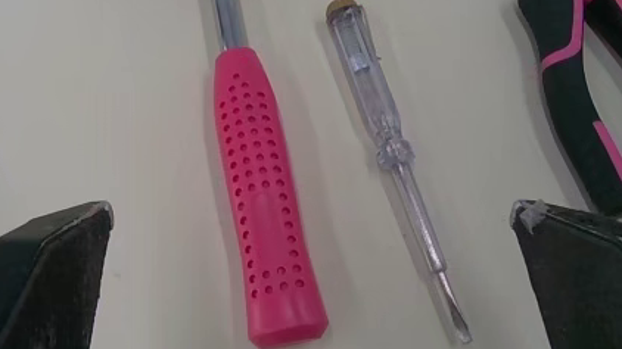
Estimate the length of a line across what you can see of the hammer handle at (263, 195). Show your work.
Real span ~ 2.2 cm
Edges: (230, 204), (294, 188)
Span in the image = sqrt((294 - 230)**2 + (204 - 188)**2) = 66 px
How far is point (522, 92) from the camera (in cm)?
21.9
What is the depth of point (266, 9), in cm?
23.7
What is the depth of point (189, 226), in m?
0.197
